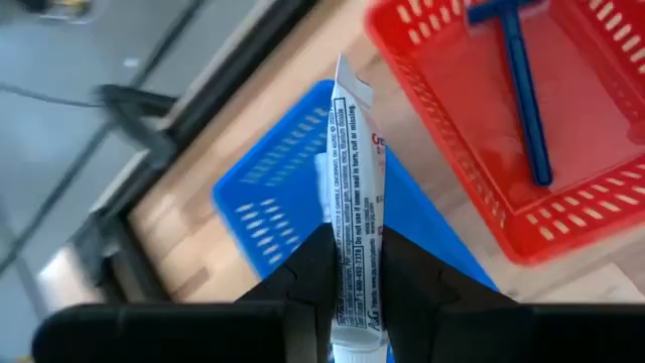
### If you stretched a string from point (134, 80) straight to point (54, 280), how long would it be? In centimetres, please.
approx 146.4 cm

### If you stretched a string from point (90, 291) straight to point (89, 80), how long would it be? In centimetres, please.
approx 180.0 cm

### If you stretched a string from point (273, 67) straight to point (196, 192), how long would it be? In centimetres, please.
approx 13.1 cm

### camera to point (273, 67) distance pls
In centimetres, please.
Roughly 25.6 cm from the viewpoint.

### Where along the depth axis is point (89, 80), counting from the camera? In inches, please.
The depth is 66.6 in.

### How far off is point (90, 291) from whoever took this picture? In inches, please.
Close to 13.4 in.

